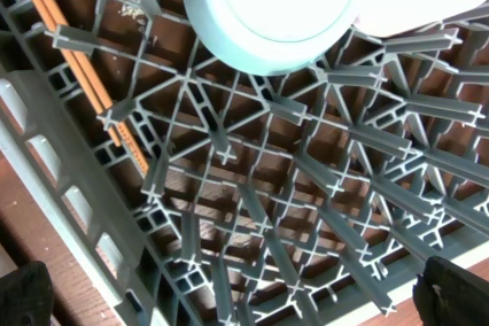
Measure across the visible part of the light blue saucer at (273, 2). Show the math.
Real span ≈ 10.5 cm
Opposite edges: (186, 12), (358, 12)
Apparent span = 358 - 186 = 172 px
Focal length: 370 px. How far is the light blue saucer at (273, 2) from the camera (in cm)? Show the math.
Distance from the camera = focal length · real span / apparent span = 370 · 10.5 / 172 = 22.6 cm
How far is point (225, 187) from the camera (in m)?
0.328
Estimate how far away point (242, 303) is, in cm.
35.1
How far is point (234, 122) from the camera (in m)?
0.310
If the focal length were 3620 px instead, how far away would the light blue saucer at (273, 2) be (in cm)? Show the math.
Distance from the camera = focal length · real span / apparent span = 3620 · 10.5 / 172 = 221.0 cm
